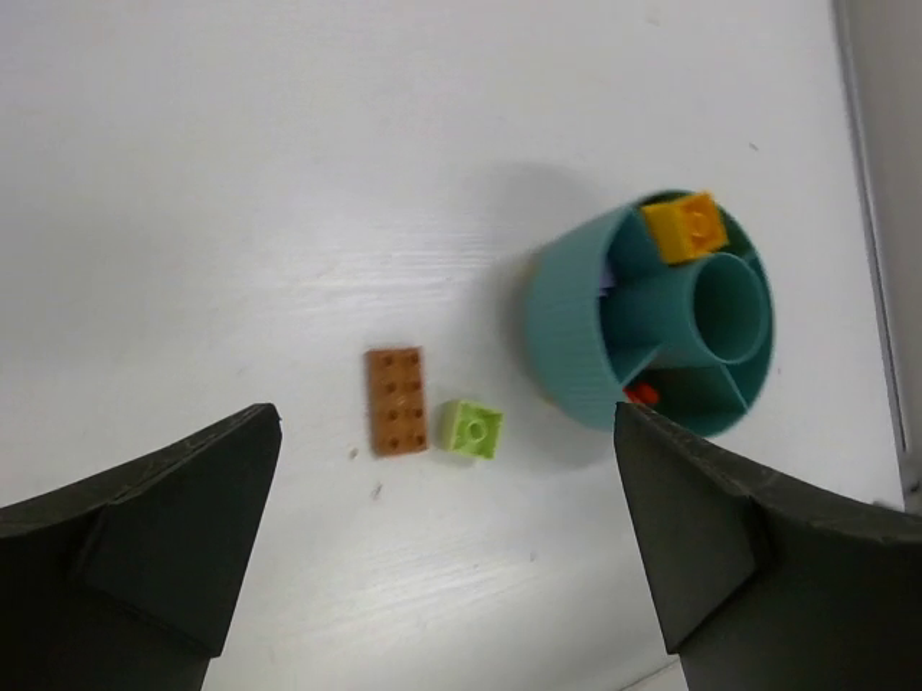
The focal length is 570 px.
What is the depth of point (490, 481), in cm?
37.0
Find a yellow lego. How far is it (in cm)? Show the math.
Pixel: (686, 223)
Edge pixels: (654, 237), (719, 214)
Apparent size = √((719 − 654)² + (237 − 214)²) = 69 px
Physical size ≈ 3.9 cm
Distance = focal length × physical size ÷ apparent size = 570 × 3.9 ÷ 69 = 32.2 cm
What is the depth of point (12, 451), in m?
0.26
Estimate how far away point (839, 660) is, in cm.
6.5
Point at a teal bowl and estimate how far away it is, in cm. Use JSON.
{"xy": [686, 330], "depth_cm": 30.0}
